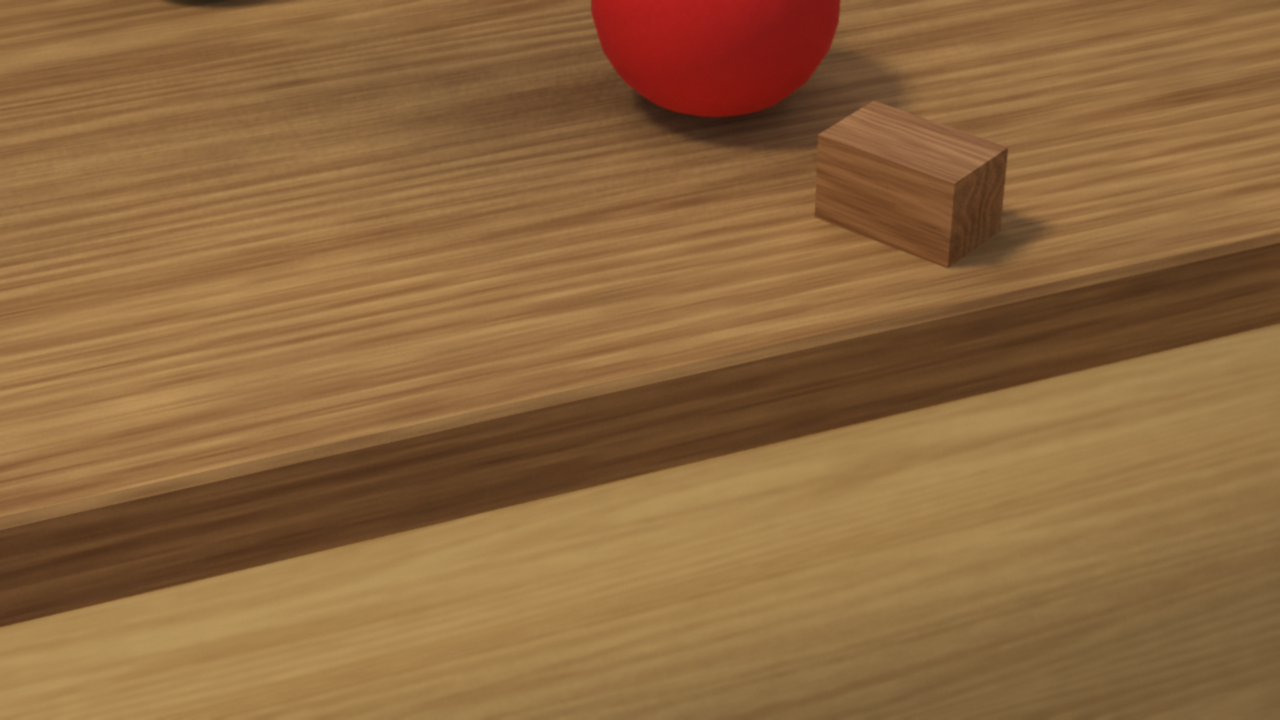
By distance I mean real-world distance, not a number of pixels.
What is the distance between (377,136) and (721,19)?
10.6cm

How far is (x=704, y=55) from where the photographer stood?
632 millimetres

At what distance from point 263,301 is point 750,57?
15.0cm

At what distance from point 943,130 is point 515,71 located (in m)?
0.148

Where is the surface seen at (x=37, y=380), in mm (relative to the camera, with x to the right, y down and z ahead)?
(-144, 5, 554)

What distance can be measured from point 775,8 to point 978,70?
0.301ft

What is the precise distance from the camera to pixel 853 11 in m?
0.730

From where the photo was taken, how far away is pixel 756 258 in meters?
0.602

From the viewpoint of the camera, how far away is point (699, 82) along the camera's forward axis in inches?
25.12

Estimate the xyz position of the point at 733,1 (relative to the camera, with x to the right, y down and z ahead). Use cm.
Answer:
(2.5, -9.7, 62.5)

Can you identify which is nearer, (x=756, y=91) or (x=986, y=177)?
(x=986, y=177)

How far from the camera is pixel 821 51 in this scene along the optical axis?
2.132 ft

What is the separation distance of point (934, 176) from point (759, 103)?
0.080m

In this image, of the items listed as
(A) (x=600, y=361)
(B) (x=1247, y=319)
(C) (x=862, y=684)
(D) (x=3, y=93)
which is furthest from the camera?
(C) (x=862, y=684)

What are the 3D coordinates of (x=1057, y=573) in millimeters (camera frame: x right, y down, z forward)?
(309, 158, 1714)

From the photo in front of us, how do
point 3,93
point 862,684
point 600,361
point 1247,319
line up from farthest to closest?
1. point 862,684
2. point 3,93
3. point 1247,319
4. point 600,361

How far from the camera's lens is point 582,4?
73.5 centimetres

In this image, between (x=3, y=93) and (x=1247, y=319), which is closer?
(x=1247, y=319)

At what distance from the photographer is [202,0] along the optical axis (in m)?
0.737

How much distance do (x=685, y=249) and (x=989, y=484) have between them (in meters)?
1.236

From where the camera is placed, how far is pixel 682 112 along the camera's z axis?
65.7 cm

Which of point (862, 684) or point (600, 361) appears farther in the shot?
point (862, 684)

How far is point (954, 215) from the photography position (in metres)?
0.589
